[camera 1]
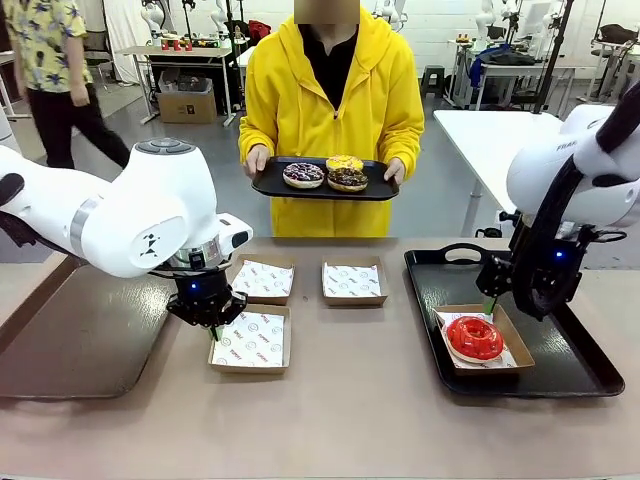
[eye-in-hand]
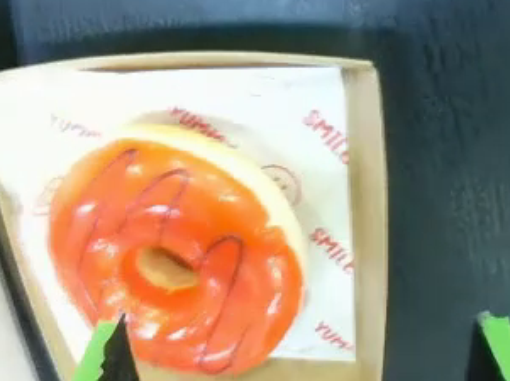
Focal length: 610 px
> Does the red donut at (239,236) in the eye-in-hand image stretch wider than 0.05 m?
Yep.
